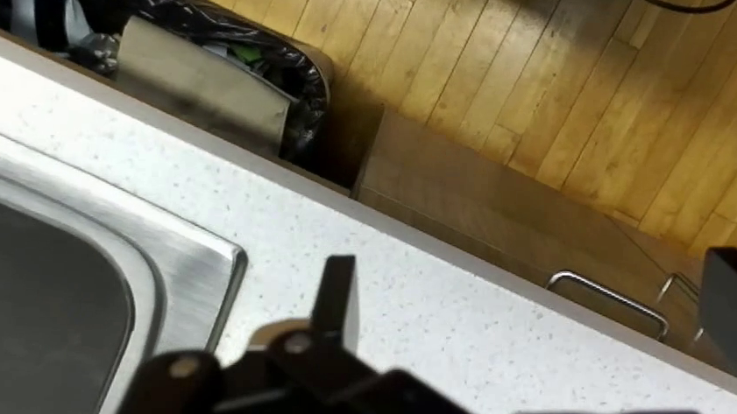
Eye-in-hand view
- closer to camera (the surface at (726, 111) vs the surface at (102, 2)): The surface at (102, 2)
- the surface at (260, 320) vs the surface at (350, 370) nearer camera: The surface at (350, 370)
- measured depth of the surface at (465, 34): 113.0 cm
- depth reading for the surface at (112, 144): 35.9 cm
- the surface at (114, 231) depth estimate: 37.7 cm
